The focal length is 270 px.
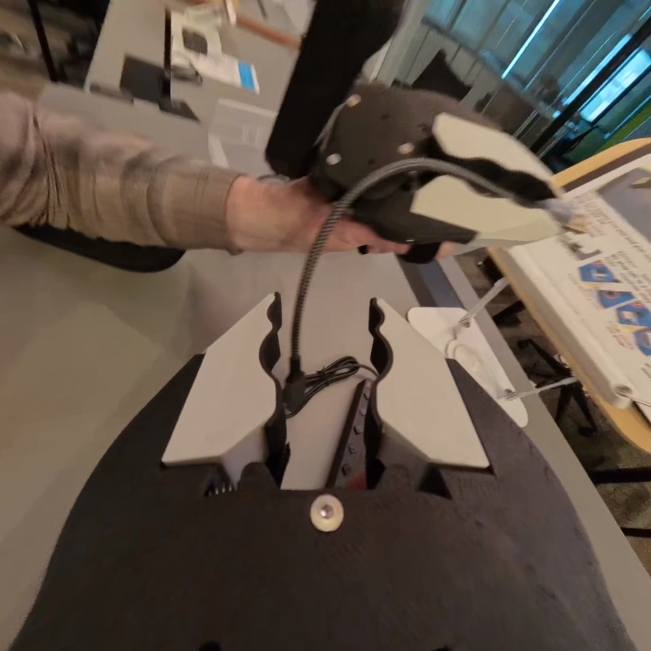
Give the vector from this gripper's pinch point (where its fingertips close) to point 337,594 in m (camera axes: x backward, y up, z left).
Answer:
(0.112, -0.055, -0.001)

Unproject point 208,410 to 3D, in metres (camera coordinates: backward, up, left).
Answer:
(-0.073, -0.023, 0.031)

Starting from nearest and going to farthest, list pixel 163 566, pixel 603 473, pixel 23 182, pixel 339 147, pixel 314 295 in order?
pixel 163 566 → pixel 339 147 → pixel 23 182 → pixel 314 295 → pixel 603 473

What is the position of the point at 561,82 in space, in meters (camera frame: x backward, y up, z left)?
(-4.256, 3.781, -3.686)

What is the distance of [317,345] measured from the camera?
0.372 meters

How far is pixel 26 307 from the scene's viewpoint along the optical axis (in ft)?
0.877

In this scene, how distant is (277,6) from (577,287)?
7.451ft

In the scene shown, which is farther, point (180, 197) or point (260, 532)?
point (180, 197)

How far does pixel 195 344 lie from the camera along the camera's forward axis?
1.020ft

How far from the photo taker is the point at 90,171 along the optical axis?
0.808 ft

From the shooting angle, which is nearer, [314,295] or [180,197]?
[180,197]

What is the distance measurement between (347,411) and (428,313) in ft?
0.835

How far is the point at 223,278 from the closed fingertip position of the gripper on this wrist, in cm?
26.5

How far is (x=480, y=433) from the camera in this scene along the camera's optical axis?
0.224 ft

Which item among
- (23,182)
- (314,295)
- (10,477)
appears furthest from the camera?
(314,295)

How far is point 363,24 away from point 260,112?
45.4 cm

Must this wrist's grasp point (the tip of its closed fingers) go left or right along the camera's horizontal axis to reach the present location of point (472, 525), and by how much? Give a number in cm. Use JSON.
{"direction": "right", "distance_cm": 2.5}

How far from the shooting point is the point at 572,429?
1722 mm

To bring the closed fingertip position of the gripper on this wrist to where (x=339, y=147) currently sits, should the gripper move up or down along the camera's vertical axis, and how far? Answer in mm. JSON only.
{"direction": "up", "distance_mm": 86}

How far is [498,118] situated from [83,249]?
545.1 centimetres

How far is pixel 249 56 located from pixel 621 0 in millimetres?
6383

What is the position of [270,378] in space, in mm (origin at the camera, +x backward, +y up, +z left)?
(-83, -16, 17)

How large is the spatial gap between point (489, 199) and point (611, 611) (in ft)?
0.559

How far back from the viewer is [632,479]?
54.39 inches

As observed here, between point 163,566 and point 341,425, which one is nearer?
point 163,566

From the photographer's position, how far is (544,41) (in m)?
4.376

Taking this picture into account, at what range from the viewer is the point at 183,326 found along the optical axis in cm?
31.7
